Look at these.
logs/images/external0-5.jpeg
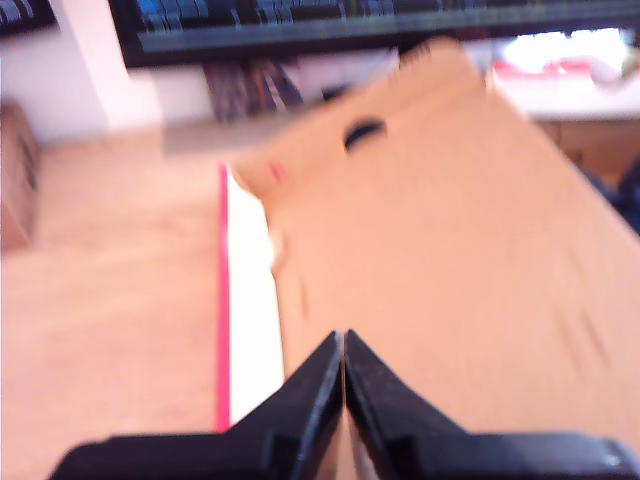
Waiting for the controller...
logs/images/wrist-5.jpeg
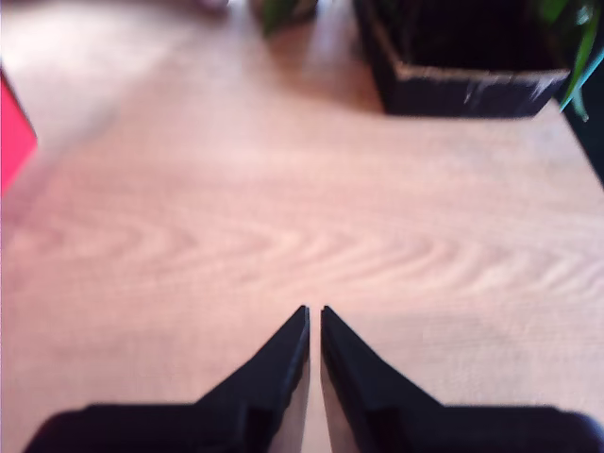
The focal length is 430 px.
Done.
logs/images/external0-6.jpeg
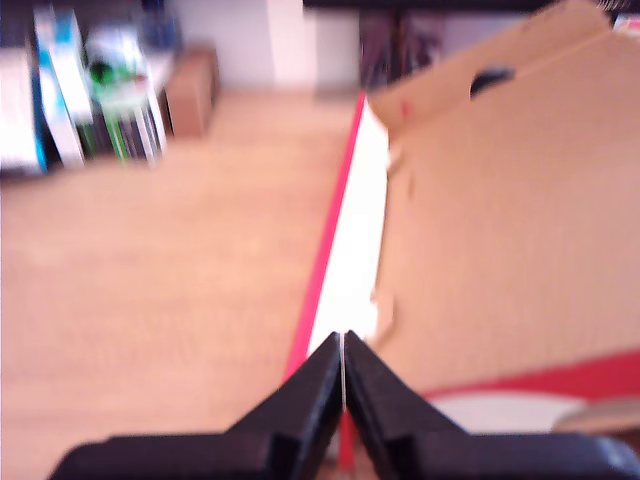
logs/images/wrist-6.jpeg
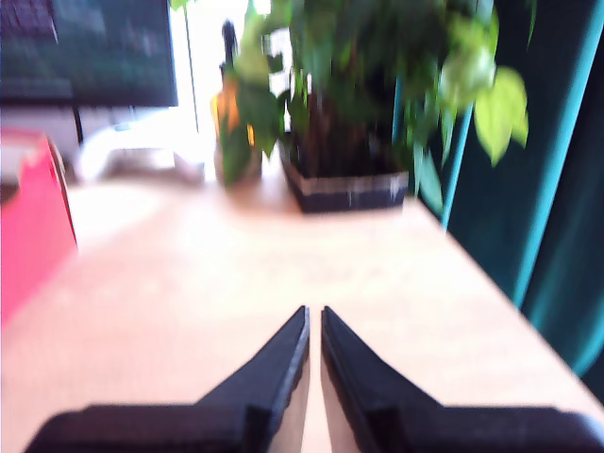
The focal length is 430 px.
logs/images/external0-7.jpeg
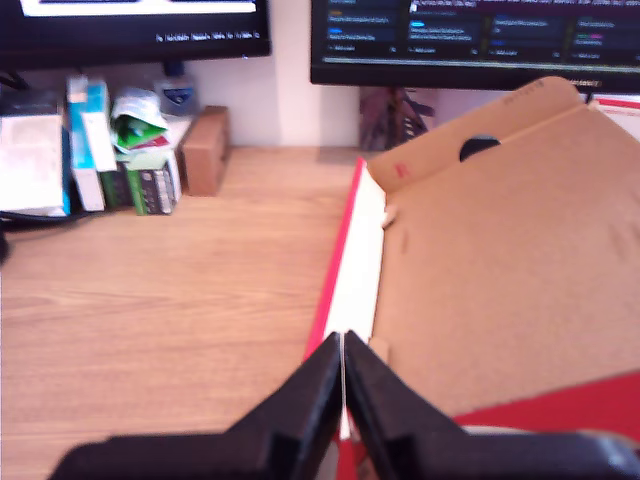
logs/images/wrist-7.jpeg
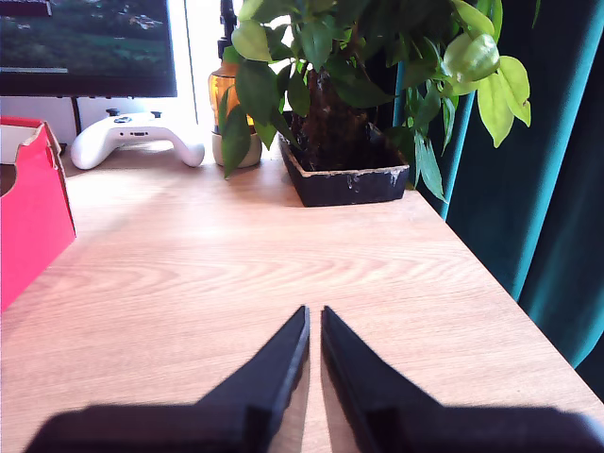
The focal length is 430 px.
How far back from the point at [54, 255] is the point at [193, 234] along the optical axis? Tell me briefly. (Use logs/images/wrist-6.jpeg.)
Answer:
The point at [193, 234] sits 63 mm further back.
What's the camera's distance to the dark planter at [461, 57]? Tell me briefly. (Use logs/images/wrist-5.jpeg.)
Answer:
It's about 338 mm away.
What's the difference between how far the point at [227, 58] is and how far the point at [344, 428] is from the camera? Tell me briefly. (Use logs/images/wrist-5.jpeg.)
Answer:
Roughly 230 mm.
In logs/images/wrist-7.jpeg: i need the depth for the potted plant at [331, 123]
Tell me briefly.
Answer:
It's 492 mm away.
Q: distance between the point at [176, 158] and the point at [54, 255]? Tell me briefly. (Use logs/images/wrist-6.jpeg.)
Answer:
I'd say 210 mm.
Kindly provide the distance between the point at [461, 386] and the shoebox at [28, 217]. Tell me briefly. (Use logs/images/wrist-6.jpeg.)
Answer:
Roughly 333 mm.
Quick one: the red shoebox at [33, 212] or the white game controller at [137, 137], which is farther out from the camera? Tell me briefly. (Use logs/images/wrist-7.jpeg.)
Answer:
Looks like the white game controller.
